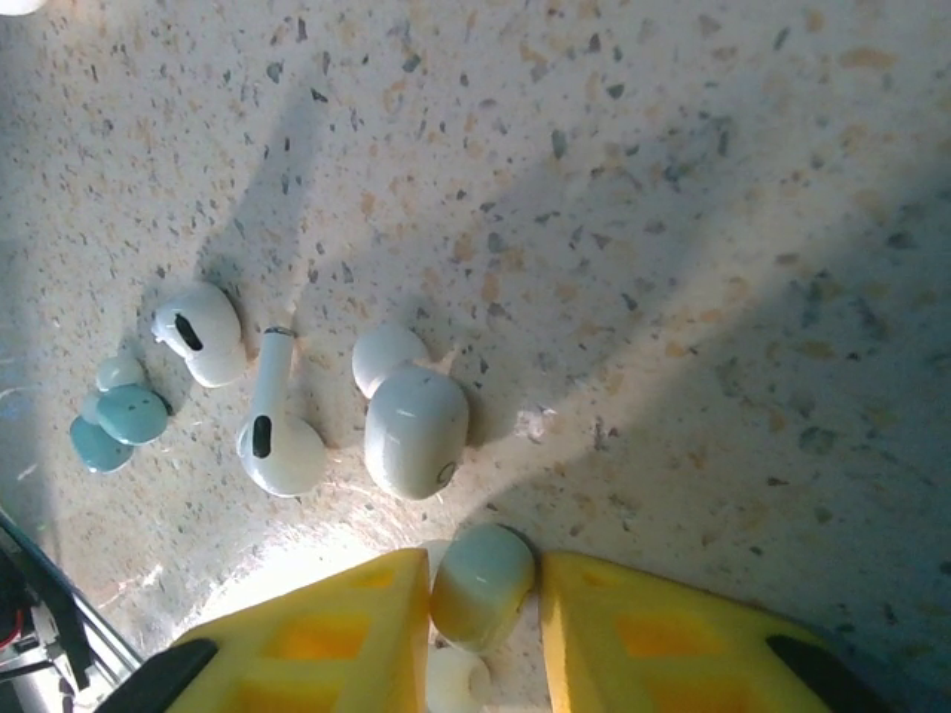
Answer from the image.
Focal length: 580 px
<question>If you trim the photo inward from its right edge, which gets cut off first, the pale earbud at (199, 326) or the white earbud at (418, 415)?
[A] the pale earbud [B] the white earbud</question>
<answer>B</answer>
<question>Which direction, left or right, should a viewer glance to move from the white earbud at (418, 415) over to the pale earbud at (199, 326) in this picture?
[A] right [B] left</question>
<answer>B</answer>
